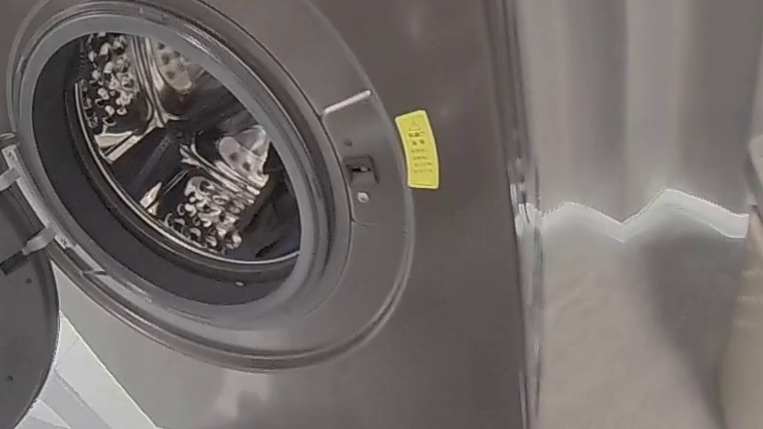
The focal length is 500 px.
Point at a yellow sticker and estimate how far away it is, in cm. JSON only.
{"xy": [419, 143], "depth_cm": 30.9}
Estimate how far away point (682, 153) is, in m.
0.88
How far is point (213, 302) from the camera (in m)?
0.50
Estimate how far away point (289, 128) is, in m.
0.33
